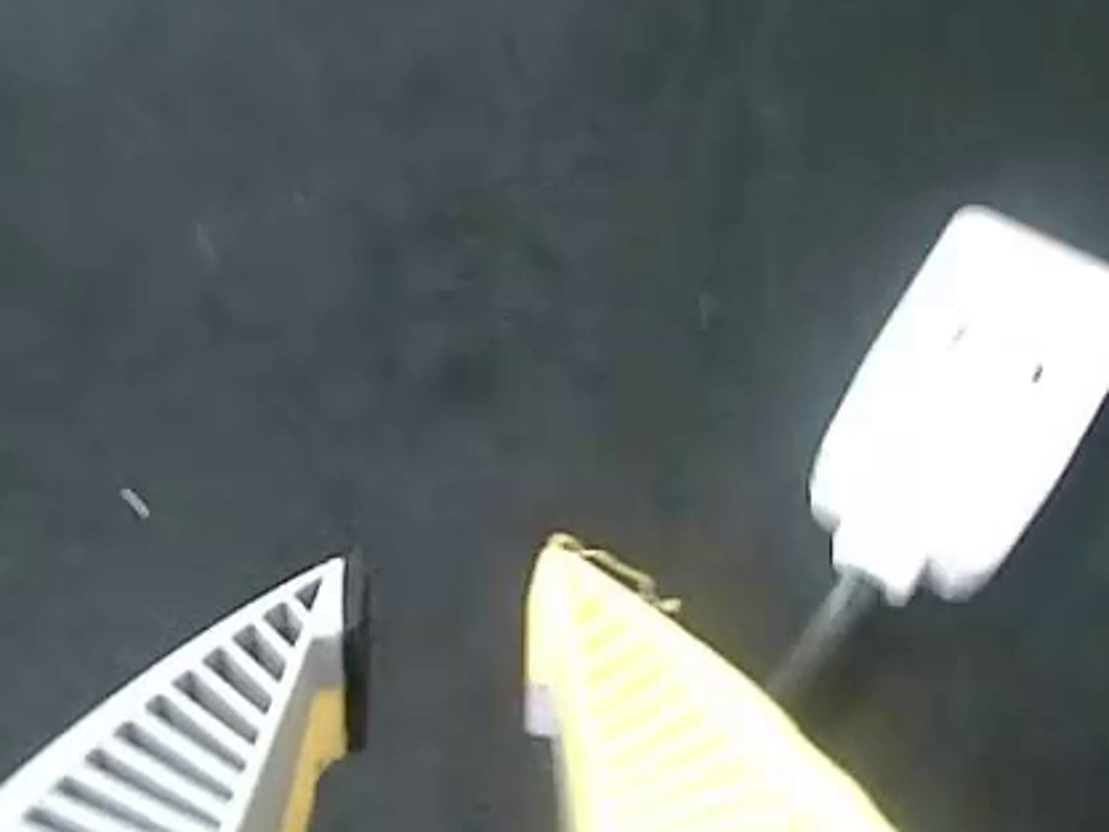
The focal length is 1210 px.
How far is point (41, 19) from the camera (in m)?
0.262
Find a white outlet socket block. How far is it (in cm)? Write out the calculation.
Location: (993, 365)
Edges: (872, 577), (1060, 244)
Size in the image = sqrt((1060 - 872)^2 + (577 - 244)^2) = 382 px
Physical size ≈ 6.0 cm
Depth = focal length * physical size / size in the image = 1210 * 6.0 / 382 = 19.0 cm
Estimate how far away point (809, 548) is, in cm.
19.4
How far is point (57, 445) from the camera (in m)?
0.222
